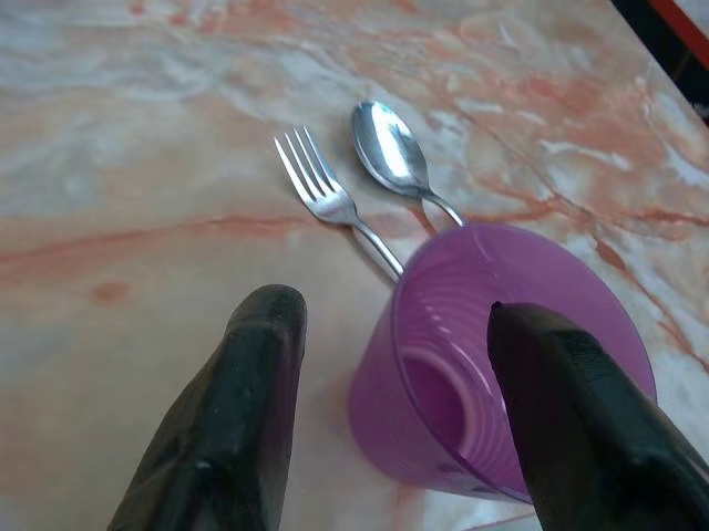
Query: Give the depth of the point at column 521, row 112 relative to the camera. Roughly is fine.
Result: 32 cm.
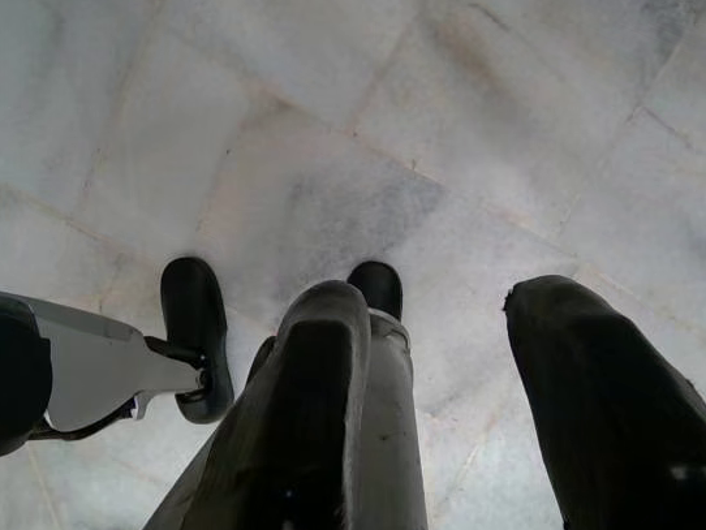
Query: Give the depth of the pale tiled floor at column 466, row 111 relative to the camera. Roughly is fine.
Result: 62 cm.
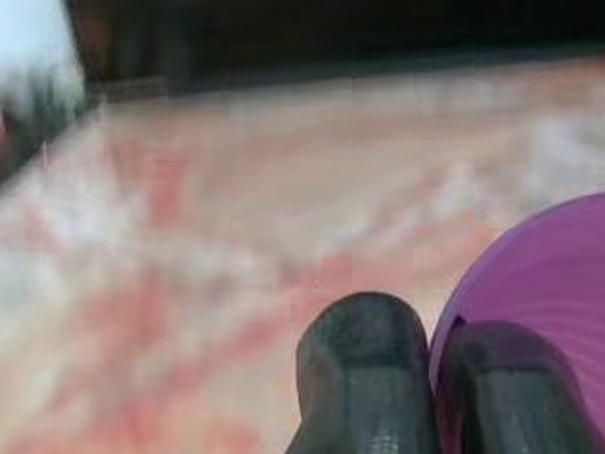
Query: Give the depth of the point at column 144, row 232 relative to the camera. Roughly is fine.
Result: 51 cm.
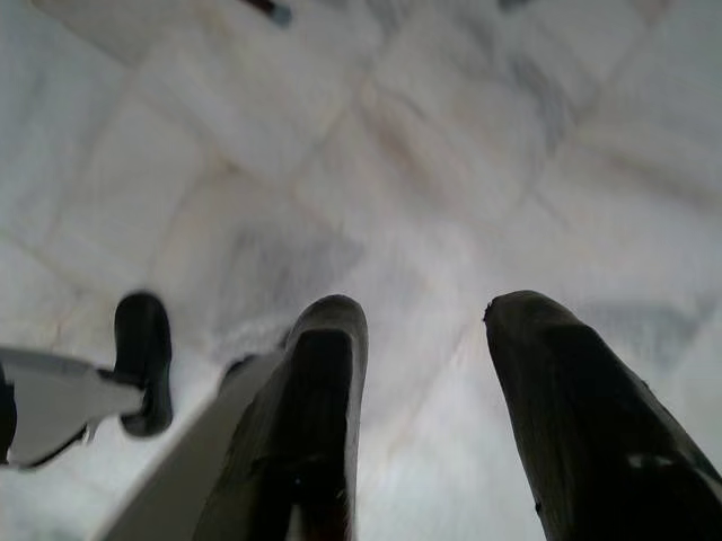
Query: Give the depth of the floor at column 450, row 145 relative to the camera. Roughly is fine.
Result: 66 cm.
